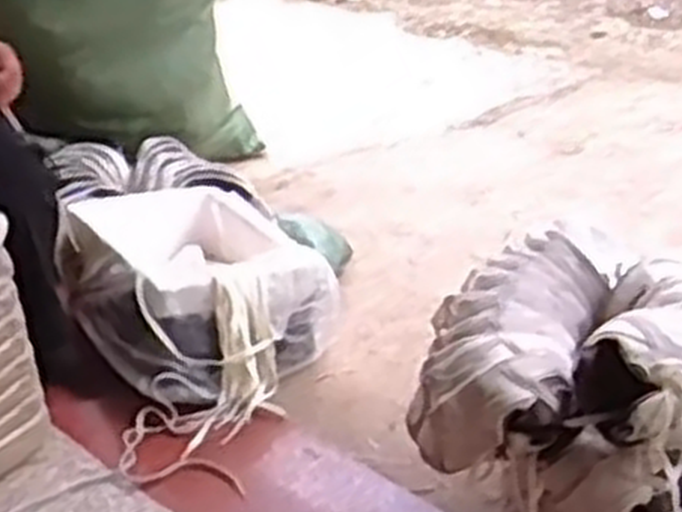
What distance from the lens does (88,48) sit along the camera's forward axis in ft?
7.032

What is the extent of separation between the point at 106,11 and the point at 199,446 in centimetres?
97.6

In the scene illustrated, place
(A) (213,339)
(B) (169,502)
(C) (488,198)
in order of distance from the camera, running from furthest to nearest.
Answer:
1. (C) (488,198)
2. (A) (213,339)
3. (B) (169,502)

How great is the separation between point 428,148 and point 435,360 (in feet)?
4.198

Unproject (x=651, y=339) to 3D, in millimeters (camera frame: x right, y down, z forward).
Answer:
(295, 79, 1007)

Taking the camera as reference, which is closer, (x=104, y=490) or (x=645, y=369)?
(x=645, y=369)

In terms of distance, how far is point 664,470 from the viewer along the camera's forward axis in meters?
1.002

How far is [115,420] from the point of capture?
148.9 centimetres

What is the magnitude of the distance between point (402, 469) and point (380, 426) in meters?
0.127

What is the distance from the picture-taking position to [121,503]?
1.357m

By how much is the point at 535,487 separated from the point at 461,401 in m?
0.131

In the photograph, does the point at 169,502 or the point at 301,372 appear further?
the point at 301,372

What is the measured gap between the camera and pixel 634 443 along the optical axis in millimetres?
1008

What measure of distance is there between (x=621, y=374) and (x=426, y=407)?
8.82 inches

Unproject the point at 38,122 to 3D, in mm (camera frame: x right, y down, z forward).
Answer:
(-578, -255, 2235)

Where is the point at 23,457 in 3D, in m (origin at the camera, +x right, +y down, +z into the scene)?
(-0.407, 0.263, 1.469)

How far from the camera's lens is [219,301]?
1506 millimetres

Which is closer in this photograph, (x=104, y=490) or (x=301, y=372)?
(x=104, y=490)

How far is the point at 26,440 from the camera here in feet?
4.868

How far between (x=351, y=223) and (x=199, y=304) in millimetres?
929

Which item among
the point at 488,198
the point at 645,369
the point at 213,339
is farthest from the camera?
the point at 488,198

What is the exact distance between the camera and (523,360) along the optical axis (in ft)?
3.485

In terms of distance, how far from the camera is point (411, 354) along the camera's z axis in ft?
5.663
